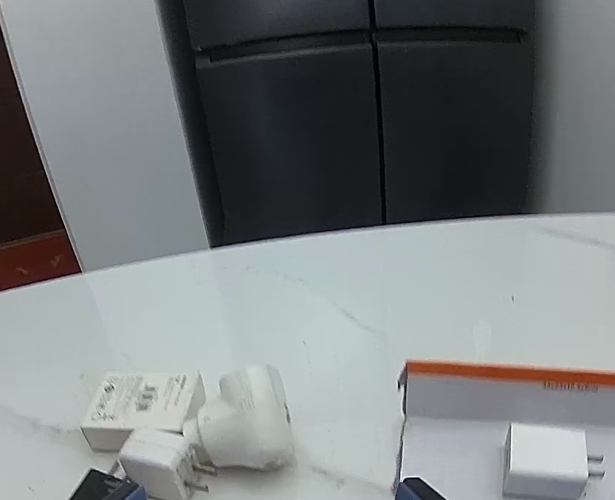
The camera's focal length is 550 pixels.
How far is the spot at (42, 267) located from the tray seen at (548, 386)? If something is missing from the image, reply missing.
About 203.4 cm apart.
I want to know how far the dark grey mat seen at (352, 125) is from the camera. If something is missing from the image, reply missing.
missing
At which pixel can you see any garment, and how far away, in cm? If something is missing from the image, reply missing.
missing
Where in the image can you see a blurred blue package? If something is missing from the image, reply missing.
missing
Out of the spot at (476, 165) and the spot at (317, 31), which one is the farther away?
I think the spot at (476, 165).
